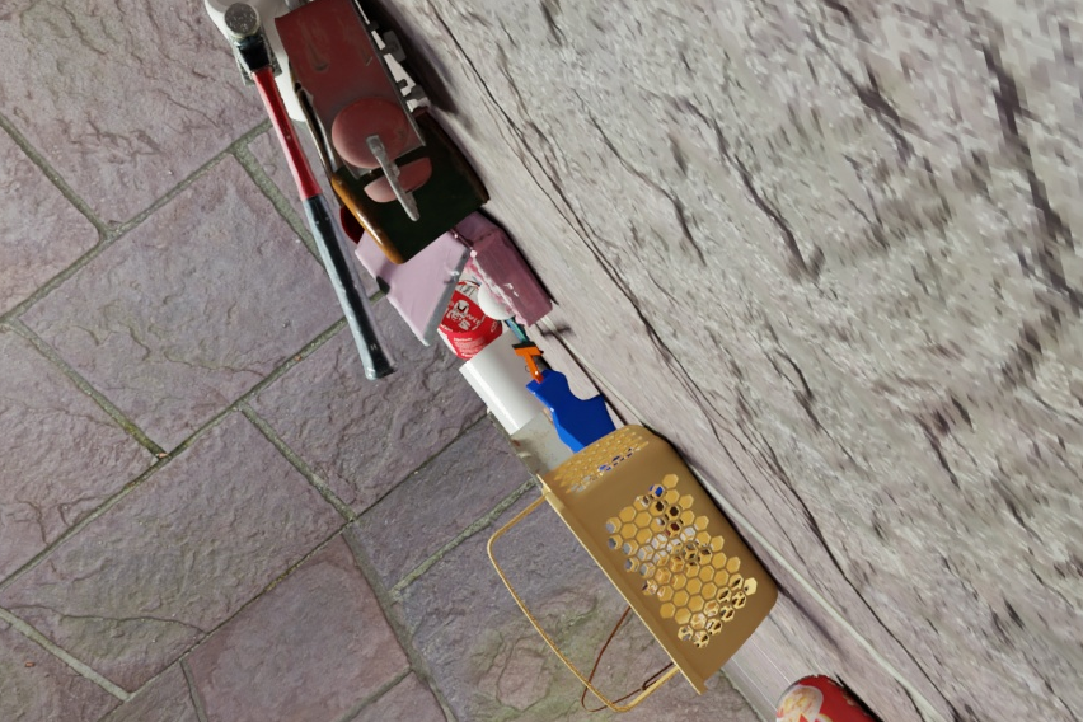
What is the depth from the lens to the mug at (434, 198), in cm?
81.7
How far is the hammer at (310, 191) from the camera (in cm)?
99.7
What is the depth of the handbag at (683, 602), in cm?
113.8
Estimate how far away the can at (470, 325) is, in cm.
140.4
